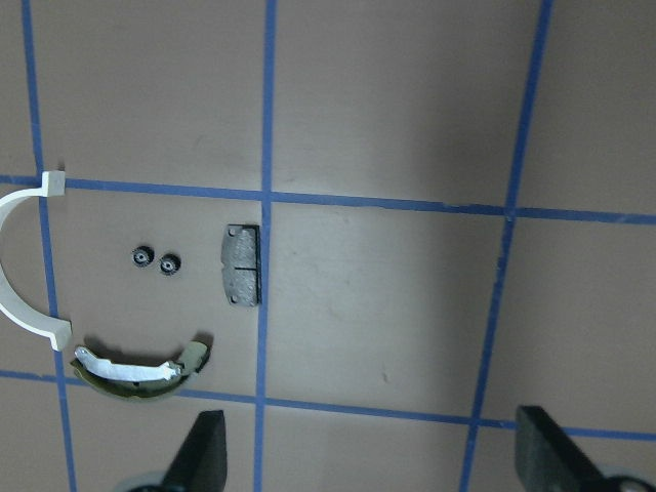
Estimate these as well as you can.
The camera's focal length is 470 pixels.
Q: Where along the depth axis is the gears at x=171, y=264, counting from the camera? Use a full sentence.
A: The depth at the gears at x=171, y=264 is 51.6 cm.
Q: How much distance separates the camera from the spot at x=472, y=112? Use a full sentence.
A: Along the camera's viewing axis, the spot at x=472, y=112 is 45.5 cm out.
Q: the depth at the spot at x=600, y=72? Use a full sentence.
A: Judging by eye, the spot at x=600, y=72 is 43.6 cm from the camera.
